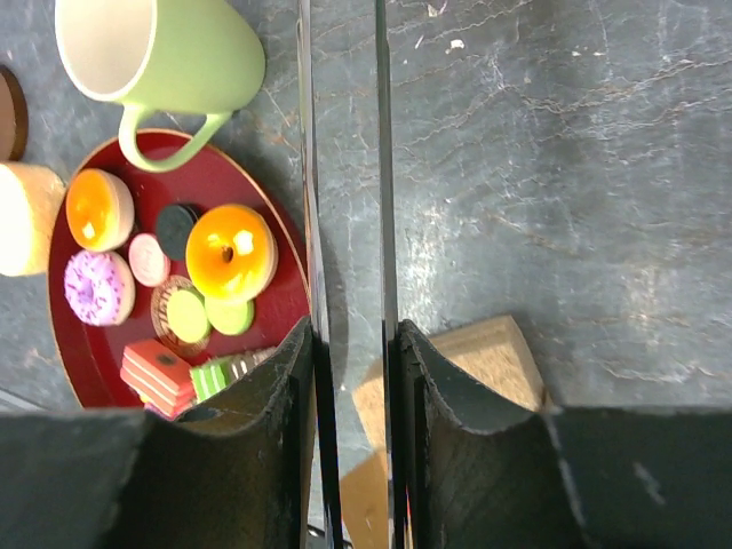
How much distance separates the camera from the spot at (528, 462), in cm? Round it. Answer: It's 4 centimetres away.
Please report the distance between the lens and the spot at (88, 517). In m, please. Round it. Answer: Estimated at 0.03 metres.
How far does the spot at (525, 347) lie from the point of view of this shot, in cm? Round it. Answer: It's about 25 centimetres away.
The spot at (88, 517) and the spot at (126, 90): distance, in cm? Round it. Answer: It's about 26 centimetres.
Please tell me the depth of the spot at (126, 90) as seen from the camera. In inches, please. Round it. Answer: About 9 inches.
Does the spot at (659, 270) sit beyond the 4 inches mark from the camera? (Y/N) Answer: Y
